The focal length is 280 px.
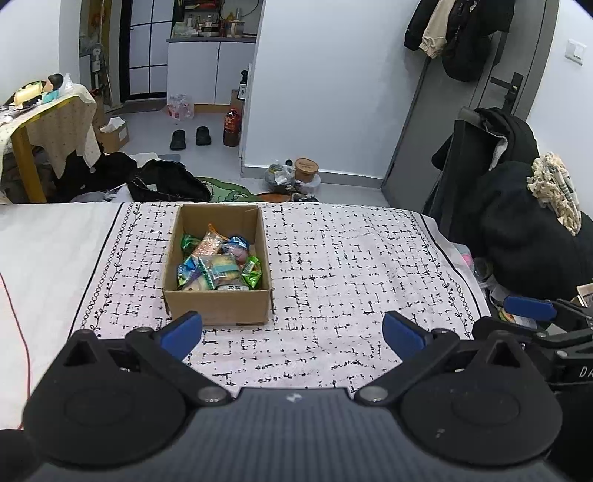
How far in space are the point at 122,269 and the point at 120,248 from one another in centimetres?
6.4

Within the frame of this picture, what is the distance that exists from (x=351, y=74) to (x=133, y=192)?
4.097 ft

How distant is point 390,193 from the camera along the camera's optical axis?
1712 millimetres

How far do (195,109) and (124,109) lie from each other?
0.899 metres

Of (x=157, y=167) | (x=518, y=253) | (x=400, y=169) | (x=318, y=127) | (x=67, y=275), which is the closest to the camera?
(x=67, y=275)

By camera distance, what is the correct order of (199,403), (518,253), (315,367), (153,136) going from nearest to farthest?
(199,403) < (315,367) < (518,253) < (153,136)

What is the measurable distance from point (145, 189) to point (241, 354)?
0.943m

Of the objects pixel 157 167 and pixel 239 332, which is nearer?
pixel 239 332

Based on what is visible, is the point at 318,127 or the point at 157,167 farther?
the point at 318,127

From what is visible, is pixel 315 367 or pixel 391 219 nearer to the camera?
pixel 315 367

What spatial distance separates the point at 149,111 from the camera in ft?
7.559

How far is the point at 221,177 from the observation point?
159.1 centimetres

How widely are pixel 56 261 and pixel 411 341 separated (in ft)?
2.159

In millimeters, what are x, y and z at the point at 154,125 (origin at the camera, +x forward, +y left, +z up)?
(2051, 1227, 1089)

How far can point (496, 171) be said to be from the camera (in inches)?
21.54

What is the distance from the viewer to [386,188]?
176.3 cm

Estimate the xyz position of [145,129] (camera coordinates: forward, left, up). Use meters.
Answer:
(1.977, 1.278, 1.022)

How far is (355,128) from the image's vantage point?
1.501 m

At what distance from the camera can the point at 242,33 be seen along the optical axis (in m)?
2.009

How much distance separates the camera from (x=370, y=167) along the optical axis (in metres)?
1.708

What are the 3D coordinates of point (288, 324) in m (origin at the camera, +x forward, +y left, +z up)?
(0.457, 0.007, -0.131)

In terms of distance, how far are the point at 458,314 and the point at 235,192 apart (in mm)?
1282

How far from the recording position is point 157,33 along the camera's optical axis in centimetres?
201.4
